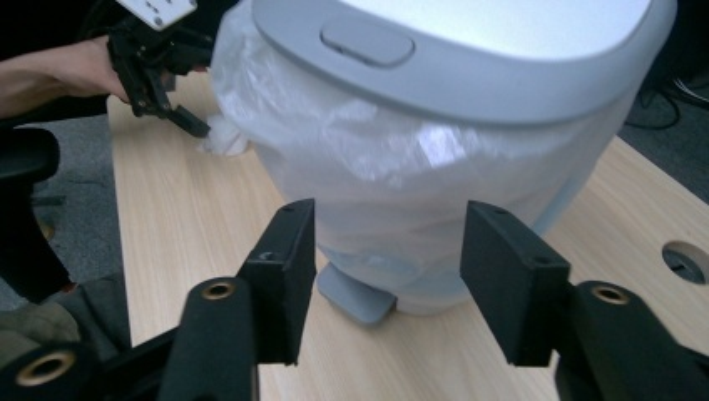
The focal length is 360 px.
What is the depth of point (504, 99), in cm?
12.8
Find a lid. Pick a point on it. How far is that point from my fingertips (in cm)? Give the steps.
Where the fingertips would meet: at (382, 221), depth: about 11.2 cm
Lid: at (505, 62), depth: about 13.4 cm
Forward = object depth - fingertip depth = 13.4 - 11.2 = 2.2 cm
Right of the fingertips: about 4.8 cm
Down from the fingertips: about -5.8 cm
Distance = sqrt(forward^2 + right^2 + down^2) = sqrt(2.2^2 + 4.8^2 + (-5.8)^2) = 7.8 cm
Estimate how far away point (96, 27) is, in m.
0.39
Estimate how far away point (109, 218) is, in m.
1.18
